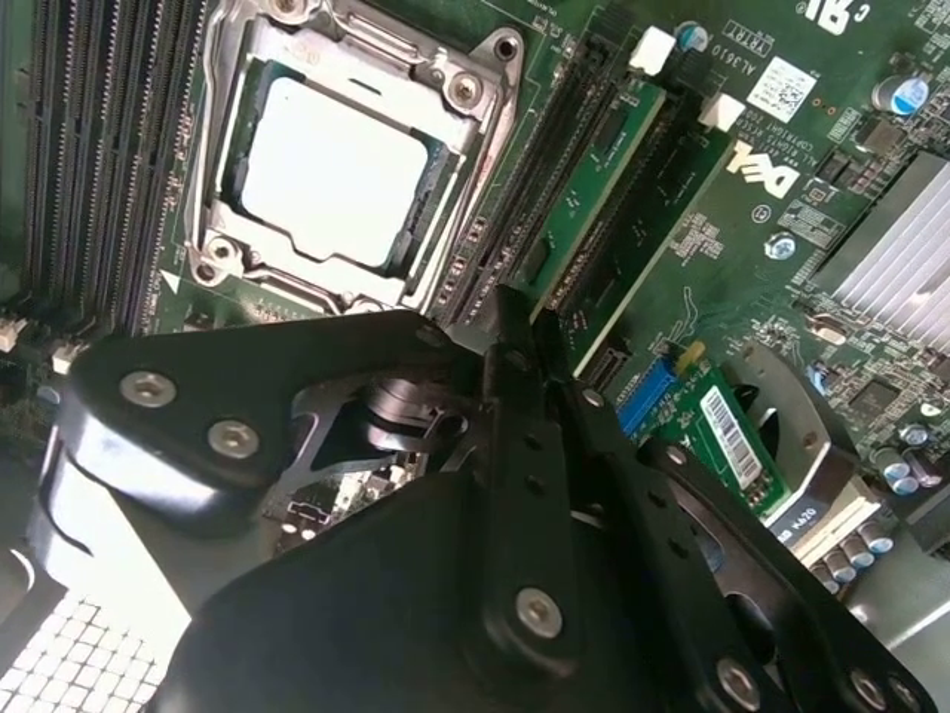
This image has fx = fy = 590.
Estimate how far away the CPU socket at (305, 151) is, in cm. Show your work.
True size ≈ 7.8 cm
Edge pixels: (202, 136), (488, 179)
Size in pixels = √((488 - 202)² + (179 - 136)²) = 289 px
Depth = focal length · true size / size in pixels = 590 · 7.8 / 289 = 15.9 cm
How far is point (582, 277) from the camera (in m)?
0.17
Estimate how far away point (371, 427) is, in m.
0.11
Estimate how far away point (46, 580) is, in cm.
20.1
